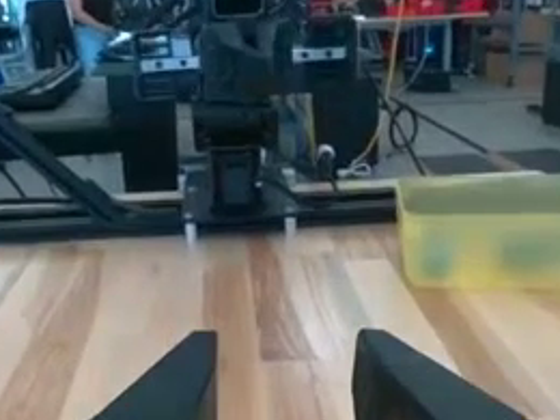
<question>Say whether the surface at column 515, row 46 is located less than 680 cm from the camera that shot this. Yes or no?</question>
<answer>Yes.</answer>
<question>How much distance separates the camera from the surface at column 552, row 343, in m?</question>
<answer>Roughly 0.515 m.</answer>
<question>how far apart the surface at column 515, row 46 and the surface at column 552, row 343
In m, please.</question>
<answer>Roughly 4.197 m.</answer>
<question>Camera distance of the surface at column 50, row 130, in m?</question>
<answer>Roughly 1.224 m.</answer>
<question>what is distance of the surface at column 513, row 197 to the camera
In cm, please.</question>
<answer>Roughly 70.7 cm.</answer>
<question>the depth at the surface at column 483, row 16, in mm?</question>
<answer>Roughly 4411 mm.</answer>
